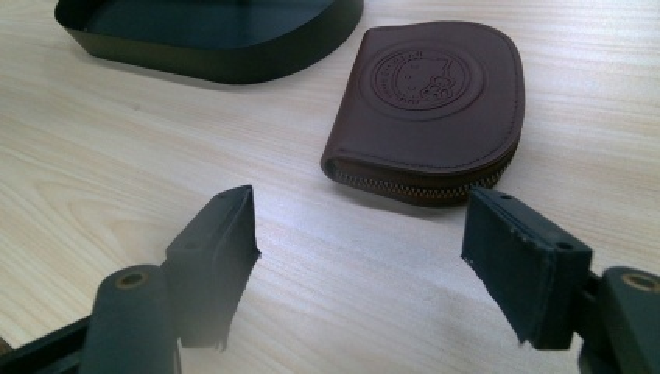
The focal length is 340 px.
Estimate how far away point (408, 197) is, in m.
0.154
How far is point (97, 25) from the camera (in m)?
0.334
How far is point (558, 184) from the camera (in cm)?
15.3
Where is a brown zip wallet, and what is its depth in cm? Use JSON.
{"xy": [427, 109], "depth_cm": 15.6}
